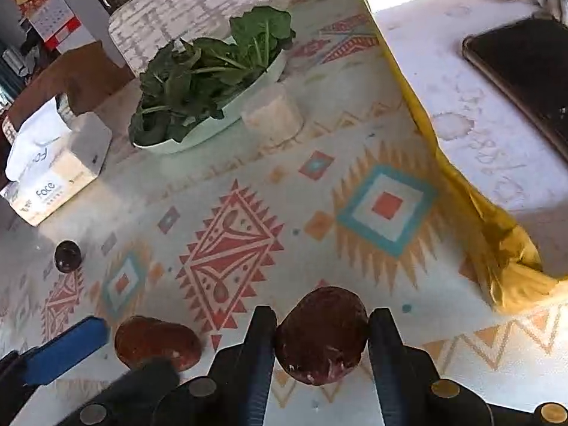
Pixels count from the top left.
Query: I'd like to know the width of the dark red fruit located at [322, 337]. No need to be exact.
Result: That'd be about 0.03 meters.
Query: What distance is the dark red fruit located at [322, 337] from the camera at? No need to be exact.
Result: 0.11 meters.
